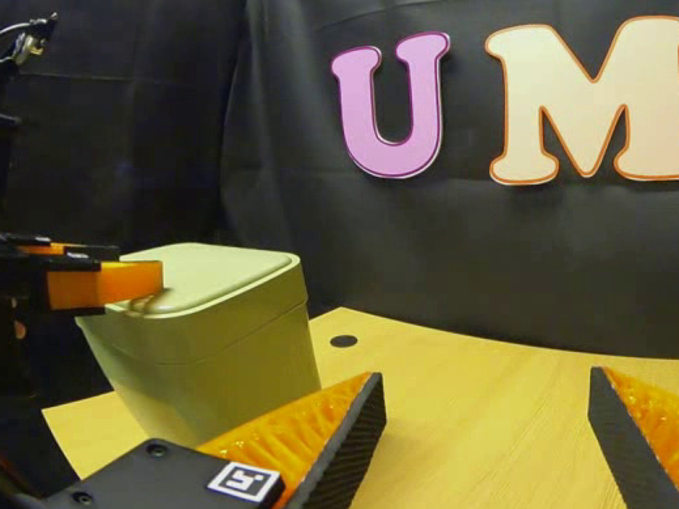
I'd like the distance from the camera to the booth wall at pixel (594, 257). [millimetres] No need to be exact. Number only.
590
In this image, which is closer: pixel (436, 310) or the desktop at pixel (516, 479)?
desktop at pixel (516, 479)
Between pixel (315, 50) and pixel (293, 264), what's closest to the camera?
pixel (293, 264)
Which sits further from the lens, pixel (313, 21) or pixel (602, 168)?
pixel (313, 21)
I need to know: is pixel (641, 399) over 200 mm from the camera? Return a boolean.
false
